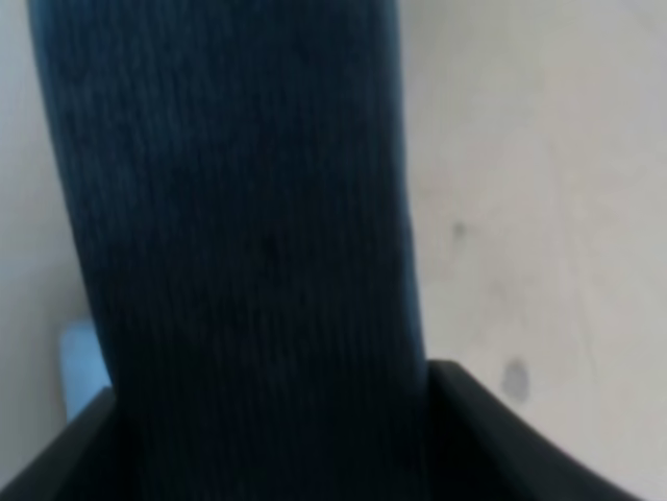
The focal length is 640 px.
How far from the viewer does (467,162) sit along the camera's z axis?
360 millimetres

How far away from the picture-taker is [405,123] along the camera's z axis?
1.150 feet

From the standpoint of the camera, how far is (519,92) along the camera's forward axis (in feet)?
1.202

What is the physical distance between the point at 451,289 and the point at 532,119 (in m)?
0.108

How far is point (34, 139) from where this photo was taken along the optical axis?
30.6 centimetres

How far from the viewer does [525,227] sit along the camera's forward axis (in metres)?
0.369

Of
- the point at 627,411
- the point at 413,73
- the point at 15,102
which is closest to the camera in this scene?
the point at 15,102

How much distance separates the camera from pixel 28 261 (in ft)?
1.007

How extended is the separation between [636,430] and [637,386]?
2.6cm

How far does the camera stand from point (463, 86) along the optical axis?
0.358 meters

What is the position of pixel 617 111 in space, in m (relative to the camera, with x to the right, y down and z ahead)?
(0.164, -0.090, 0.382)

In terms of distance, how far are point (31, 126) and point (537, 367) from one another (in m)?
0.296

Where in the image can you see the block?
(240, 210)

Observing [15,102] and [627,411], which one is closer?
[15,102]

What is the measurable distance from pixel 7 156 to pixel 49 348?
0.093 m

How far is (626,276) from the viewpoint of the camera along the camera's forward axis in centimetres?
38.5

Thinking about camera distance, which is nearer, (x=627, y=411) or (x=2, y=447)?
(x=2, y=447)

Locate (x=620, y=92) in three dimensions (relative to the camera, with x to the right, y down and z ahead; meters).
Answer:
(0.166, -0.101, 0.382)
